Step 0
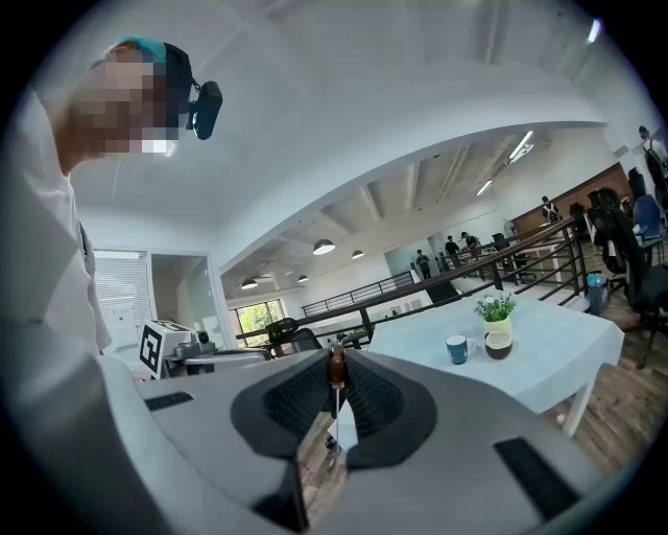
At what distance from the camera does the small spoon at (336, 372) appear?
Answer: About 0.10m from the camera.
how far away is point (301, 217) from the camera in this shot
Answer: Somewhere near 1.88m.
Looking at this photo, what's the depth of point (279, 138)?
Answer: 1.89m.
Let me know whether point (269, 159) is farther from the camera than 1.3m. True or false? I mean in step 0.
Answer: true
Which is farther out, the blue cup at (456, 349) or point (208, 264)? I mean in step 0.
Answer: Point (208, 264) sits farther back.
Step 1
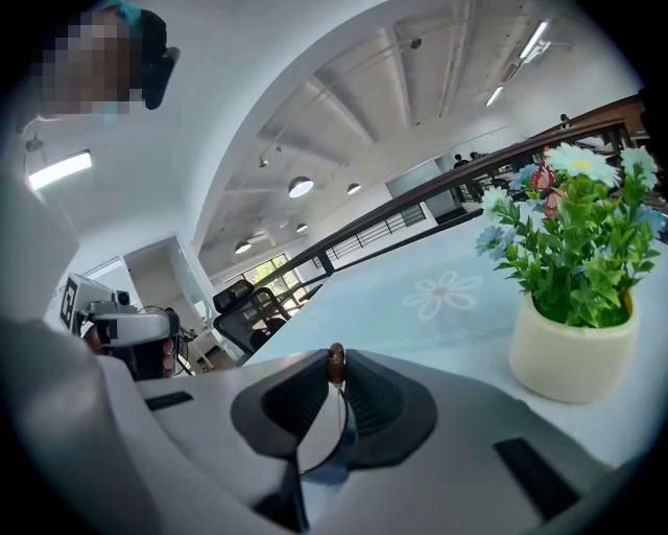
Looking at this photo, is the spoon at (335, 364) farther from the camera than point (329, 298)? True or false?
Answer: false
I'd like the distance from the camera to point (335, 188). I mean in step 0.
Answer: 1.57m, roughly.
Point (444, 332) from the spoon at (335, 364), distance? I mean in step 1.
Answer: About 0.19m, straight-line.
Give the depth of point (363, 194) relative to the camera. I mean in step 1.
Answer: Looks like 5.78m.
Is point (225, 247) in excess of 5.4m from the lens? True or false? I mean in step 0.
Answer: false
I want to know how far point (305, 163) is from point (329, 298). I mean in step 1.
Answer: Around 4.88m, point to point.
